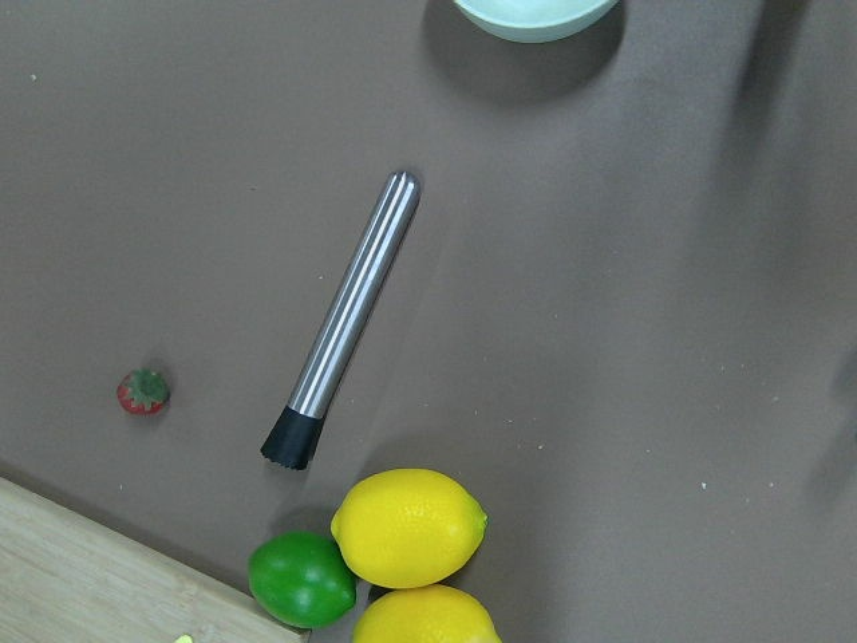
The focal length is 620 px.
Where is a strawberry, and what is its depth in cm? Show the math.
Location: (141, 391)
Endpoints: (126, 376), (159, 409)
Size in the image = √((159 − 126)² + (409 − 376)²) = 47 px
True size ≈ 3.2 cm
Depth = focal length × true size ÷ size in the image = 620 × 3.2 ÷ 47 = 42.2 cm
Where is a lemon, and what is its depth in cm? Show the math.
Location: (406, 528)
Endpoints: (344, 558), (470, 495)
Size in the image = √((470 − 344)² + (558 − 495)²) = 141 px
True size ≈ 8.0 cm
Depth = focal length × true size ÷ size in the image = 620 × 8.0 ÷ 141 = 35.2 cm
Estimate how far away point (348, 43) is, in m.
0.441
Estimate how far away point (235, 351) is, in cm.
43.6
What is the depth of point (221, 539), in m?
0.425
